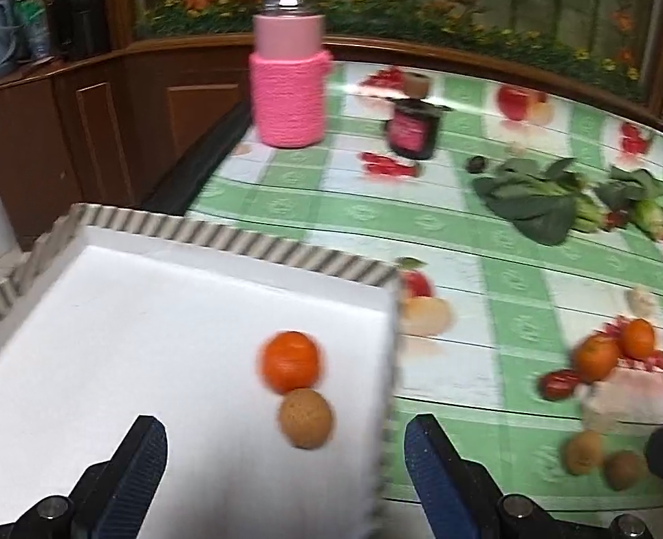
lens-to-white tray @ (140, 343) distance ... 22.2 cm.
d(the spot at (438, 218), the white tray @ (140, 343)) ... 26.2 cm.
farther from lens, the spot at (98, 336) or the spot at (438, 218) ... The spot at (438, 218).
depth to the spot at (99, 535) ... 5.9 cm.
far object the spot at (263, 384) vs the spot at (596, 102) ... The spot at (596, 102).
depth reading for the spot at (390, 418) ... 17.6 cm.
